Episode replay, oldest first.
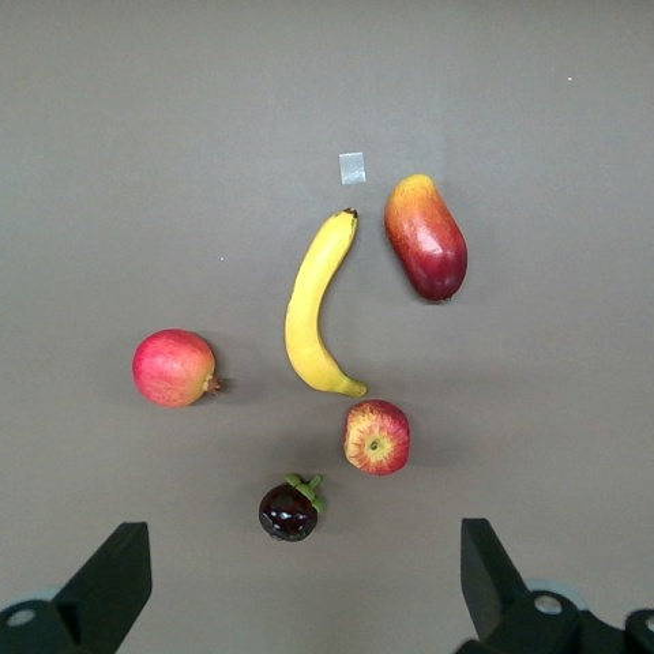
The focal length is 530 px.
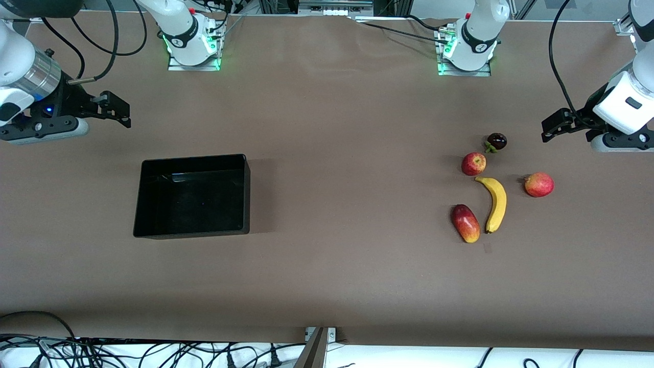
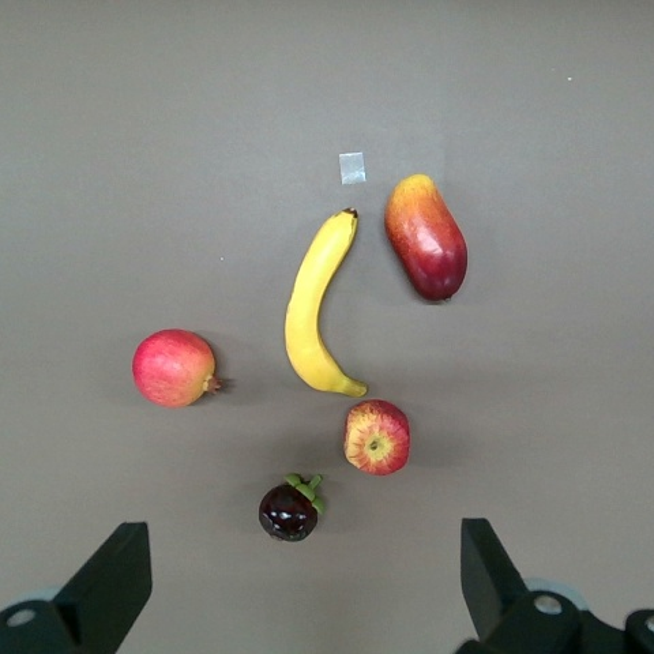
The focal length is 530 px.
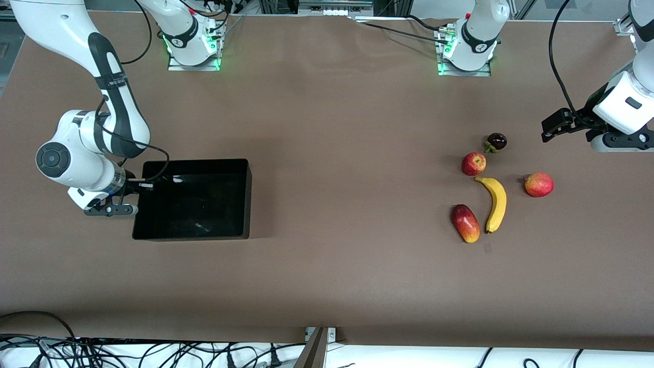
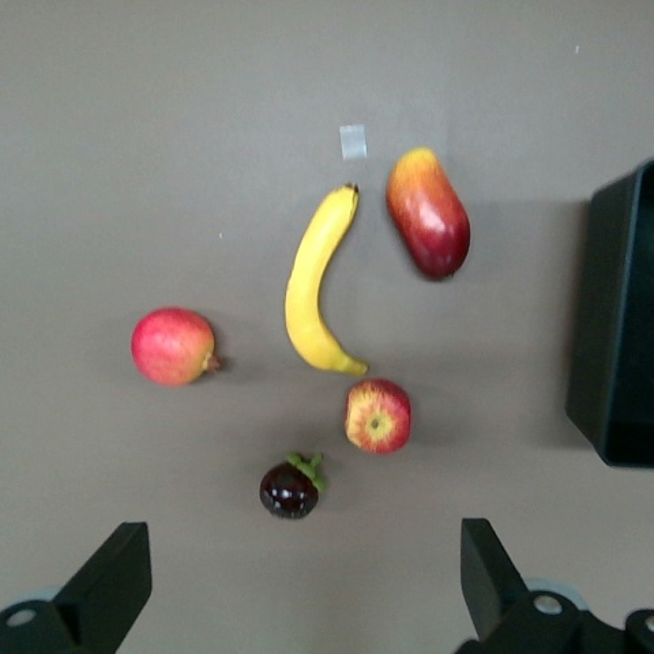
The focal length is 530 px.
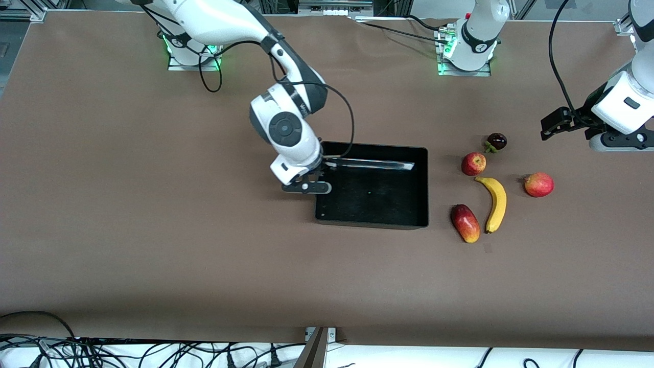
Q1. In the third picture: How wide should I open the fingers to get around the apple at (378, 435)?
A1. I'd estimate 63 mm.

